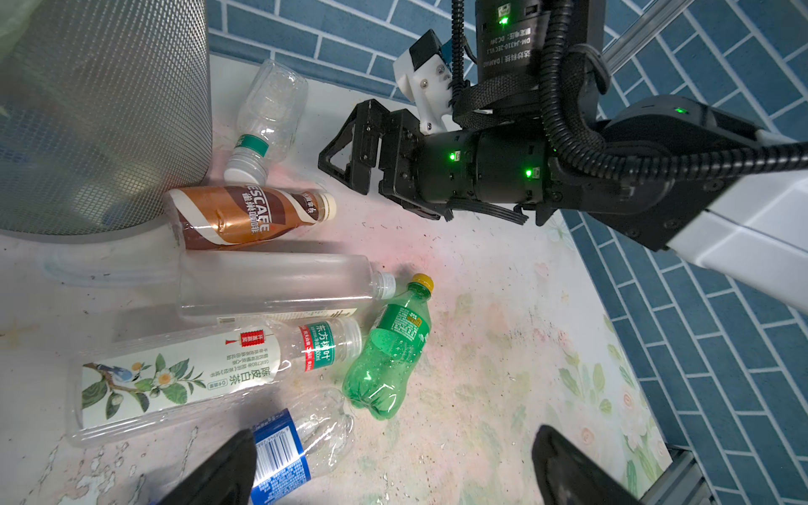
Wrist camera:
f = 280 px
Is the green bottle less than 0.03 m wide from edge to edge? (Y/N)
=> N
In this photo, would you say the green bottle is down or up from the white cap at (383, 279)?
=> Down
